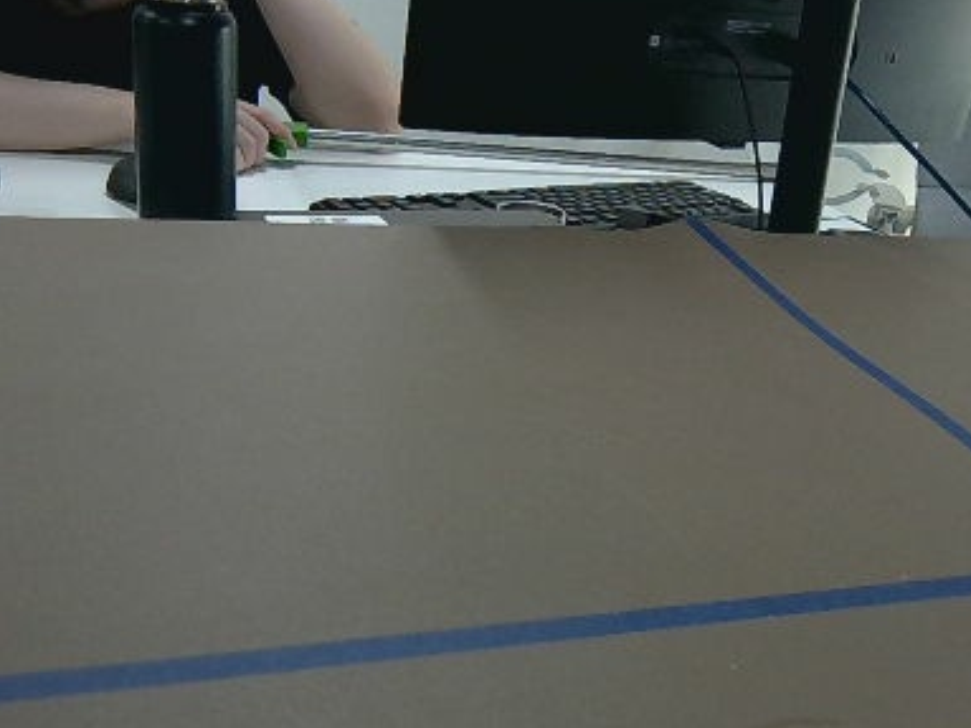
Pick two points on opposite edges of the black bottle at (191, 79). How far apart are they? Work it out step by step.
True size ≈ 6.7 cm
Edge pixels: (135, 79), (234, 79)
Size in the image = 234 - 135 = 99 px
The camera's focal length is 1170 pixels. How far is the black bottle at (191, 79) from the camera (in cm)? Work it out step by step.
Distance = focal length * true size / size in the image = 1170 * 6.7 / 99 = 79.2 cm
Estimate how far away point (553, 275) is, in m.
0.627
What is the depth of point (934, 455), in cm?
47.1
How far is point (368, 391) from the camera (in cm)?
46.3
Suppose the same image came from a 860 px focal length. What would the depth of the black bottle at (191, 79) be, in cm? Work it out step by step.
Distance = focal length * true size / size in the image = 860 * 6.7 / 99 = 58.2 cm
